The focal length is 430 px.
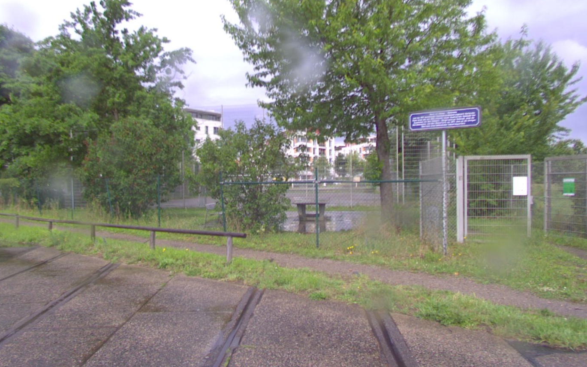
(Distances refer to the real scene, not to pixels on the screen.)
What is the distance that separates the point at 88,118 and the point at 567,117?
20.5 metres

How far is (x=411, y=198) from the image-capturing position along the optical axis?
35.4 m

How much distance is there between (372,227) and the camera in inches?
468

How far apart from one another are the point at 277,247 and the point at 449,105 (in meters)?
4.89

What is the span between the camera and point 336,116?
13186mm

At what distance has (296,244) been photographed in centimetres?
1142

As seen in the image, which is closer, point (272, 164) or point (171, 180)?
point (272, 164)

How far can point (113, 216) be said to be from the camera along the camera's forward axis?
15.8m

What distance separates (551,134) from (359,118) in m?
8.01

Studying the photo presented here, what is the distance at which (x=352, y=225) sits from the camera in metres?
12.3

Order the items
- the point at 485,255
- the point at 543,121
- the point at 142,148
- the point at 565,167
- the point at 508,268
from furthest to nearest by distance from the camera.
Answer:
the point at 543,121, the point at 142,148, the point at 565,167, the point at 485,255, the point at 508,268

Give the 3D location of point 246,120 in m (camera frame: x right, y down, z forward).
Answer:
(-2.83, -3.64, 25.32)

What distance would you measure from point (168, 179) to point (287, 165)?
6806 millimetres

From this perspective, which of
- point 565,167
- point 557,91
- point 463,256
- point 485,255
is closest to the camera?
point 463,256

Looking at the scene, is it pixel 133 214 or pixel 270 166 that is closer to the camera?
pixel 270 166

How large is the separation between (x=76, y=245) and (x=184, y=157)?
33.5 ft

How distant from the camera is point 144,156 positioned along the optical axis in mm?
15628

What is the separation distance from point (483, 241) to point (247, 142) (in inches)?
275

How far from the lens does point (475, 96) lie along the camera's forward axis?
37.8 feet

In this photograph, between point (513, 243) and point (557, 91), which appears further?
point (557, 91)

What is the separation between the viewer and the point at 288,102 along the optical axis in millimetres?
13359

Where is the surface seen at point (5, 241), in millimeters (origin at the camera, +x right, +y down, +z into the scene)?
(-8335, 1615, 11821)

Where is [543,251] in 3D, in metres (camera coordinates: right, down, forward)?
(5.41, 1.44, 9.68)
